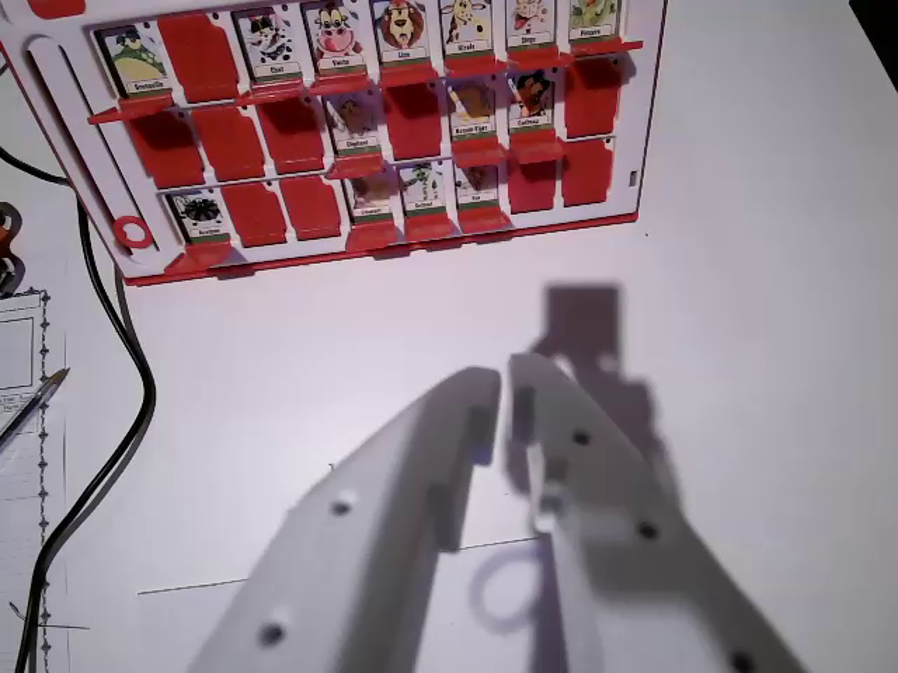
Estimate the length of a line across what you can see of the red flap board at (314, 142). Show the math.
Real size ≈ 30.4 cm
Edge pixels: (56, 142), (648, 142)
Size in pixels = 648 - 56 = 592 px
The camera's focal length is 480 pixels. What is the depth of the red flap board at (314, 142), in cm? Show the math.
Distance = focal length × real size / size in pixels = 480 × 30.4 / 592 = 24.6 cm
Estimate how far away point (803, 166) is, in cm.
31.0
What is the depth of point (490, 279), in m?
0.297
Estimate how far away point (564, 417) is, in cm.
8.0
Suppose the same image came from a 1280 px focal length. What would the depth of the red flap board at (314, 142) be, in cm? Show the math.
Distance = focal length × real size / size in pixels = 1280 × 30.4 / 592 = 65.7 cm
